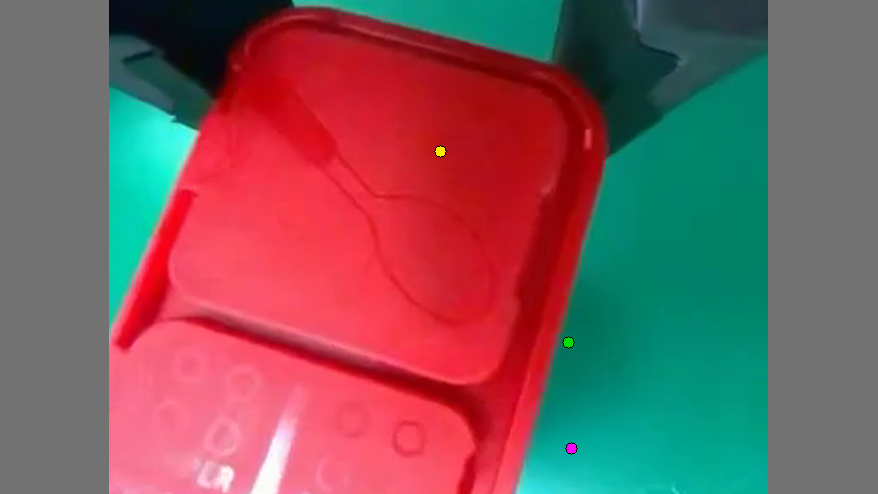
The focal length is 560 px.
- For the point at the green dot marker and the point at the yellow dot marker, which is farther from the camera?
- The point at the green dot marker
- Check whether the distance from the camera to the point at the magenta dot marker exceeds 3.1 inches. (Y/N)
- Y
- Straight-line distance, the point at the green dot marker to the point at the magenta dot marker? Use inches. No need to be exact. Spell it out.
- One inch
